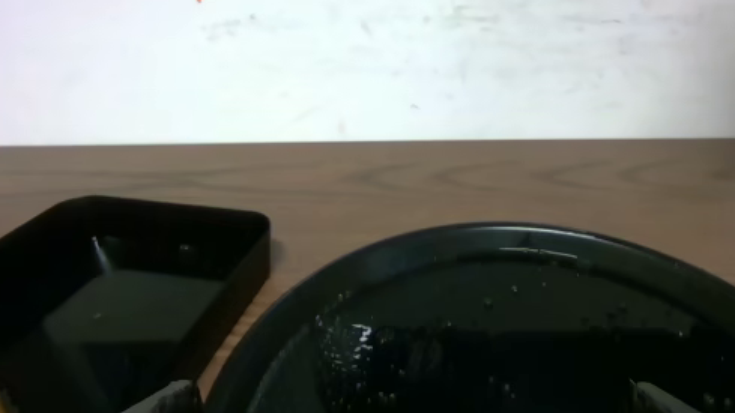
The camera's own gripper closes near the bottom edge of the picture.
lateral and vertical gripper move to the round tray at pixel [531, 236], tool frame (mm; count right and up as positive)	+97, -103
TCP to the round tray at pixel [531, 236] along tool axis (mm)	287
